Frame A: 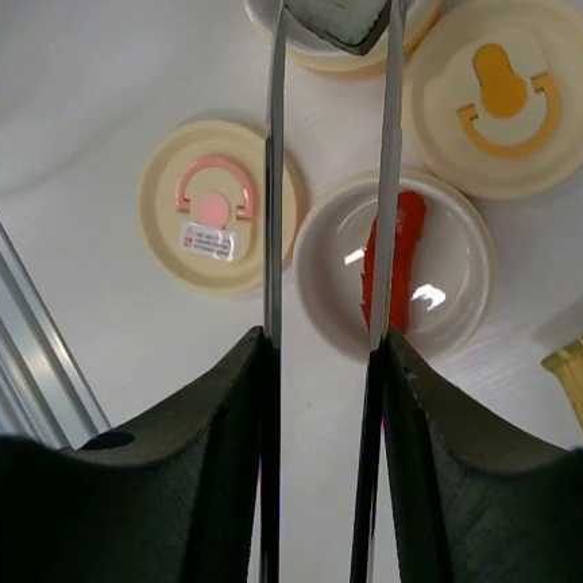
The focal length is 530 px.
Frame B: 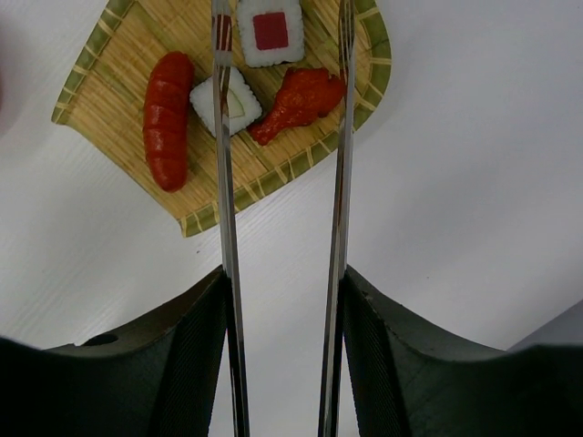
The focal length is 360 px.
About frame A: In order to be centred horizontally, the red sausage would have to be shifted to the left.
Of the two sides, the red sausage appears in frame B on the left.
